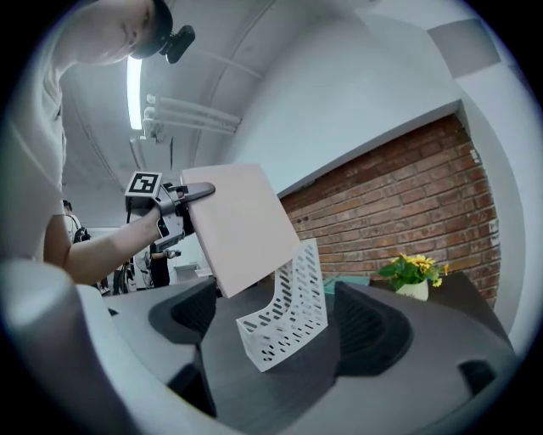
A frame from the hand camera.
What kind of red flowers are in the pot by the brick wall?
The flowers are yellow, not red.
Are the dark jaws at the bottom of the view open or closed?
Open
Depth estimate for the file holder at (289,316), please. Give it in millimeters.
Roughly 284 mm from the viewpoint.
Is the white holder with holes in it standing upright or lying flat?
Standing upright
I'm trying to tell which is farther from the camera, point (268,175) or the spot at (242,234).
Point (268,175) lies farther out.
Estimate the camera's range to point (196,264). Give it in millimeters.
Its depth is about 4180 mm.
